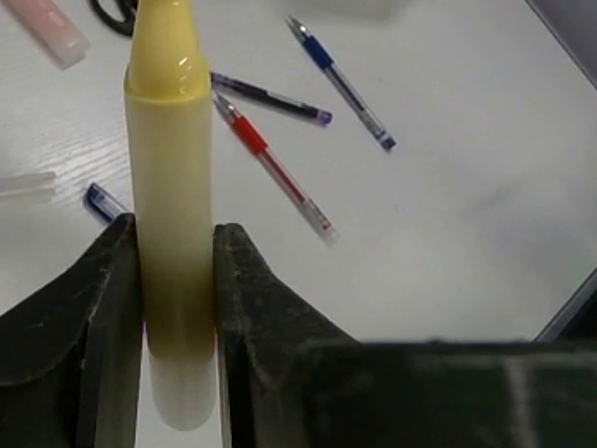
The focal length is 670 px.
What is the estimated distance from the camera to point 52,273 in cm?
36.6

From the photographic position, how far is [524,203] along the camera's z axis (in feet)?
2.029

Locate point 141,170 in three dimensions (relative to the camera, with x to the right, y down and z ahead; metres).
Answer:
(-0.026, -0.009, 0.108)

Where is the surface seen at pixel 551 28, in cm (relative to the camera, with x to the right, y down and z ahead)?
(28.2, -22.0, 77.4)

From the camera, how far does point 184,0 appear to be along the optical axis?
9.9cm

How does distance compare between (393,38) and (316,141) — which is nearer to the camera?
(316,141)

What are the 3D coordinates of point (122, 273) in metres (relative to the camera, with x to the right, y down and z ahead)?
(-0.029, 0.008, 0.111)

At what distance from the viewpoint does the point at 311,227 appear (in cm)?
47.9

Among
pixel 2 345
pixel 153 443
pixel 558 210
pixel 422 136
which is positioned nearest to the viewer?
pixel 2 345

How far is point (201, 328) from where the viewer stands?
8.7 cm

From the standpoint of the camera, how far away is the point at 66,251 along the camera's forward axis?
1.228 feet

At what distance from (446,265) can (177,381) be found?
510 millimetres

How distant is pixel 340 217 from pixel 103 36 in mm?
212

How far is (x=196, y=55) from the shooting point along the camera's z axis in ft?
0.332

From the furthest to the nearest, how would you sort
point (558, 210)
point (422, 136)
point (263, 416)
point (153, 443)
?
1. point (558, 210)
2. point (422, 136)
3. point (153, 443)
4. point (263, 416)

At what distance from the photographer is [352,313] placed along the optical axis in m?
0.470

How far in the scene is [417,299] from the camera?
0.507 meters

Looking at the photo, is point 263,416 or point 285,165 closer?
point 263,416

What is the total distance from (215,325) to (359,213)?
0.425 m

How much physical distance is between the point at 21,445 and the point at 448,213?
531 millimetres

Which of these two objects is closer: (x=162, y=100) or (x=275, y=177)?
(x=162, y=100)

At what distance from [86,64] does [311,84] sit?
18.5 centimetres

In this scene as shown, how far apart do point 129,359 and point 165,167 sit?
0.039 meters
